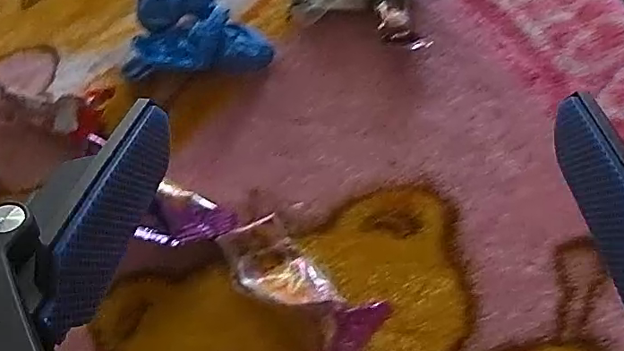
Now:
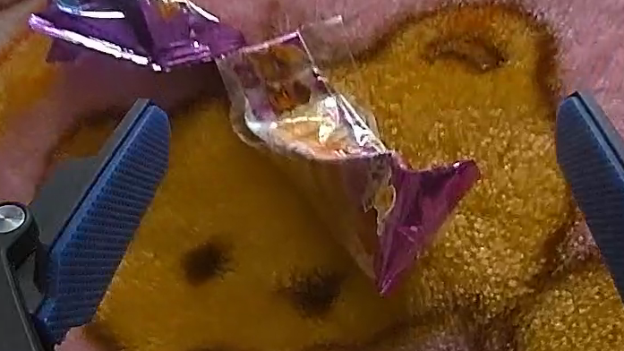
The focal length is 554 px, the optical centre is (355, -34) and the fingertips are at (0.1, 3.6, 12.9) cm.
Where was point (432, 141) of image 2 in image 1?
[370, 285]
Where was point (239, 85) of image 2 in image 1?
[234, 254]
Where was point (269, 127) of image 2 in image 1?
[256, 282]
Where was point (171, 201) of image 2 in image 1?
[193, 332]
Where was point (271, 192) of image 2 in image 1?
[260, 324]
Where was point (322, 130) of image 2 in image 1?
[292, 283]
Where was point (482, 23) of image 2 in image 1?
[405, 201]
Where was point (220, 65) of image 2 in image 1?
[219, 241]
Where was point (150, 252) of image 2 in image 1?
out of view
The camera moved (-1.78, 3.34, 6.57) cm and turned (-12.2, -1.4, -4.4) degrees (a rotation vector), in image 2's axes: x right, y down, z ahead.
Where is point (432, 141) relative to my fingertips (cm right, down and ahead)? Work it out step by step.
Same point in image 1: (370, 285)
Lens distortion: too large to triangulate
Estimated depth: about 13.8 cm
Right of the camera: about 2.0 cm
Down from the camera: about 4.5 cm
From the fingertips = (right, down, depth) - fingertips = (2.0, 4.5, 13.8) - (0.1, 3.6, 12.9) = (1.9, 0.9, 0.9) cm
Is that point where the fingertips would close? maybe
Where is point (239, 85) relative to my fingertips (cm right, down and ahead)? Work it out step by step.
Same point in image 1: (234, 254)
Lens distortion: too large to triangulate
Estimated depth: about 15.2 cm
Right of the camera: about -3.3 cm
Down from the camera: about 3.4 cm
From the fingertips = (right, down, depth) - fingertips = (-3.3, 3.4, 15.2) - (0.1, 3.6, 12.9) = (-3.4, -0.2, 2.3) cm
Is that point where the fingertips would close? no
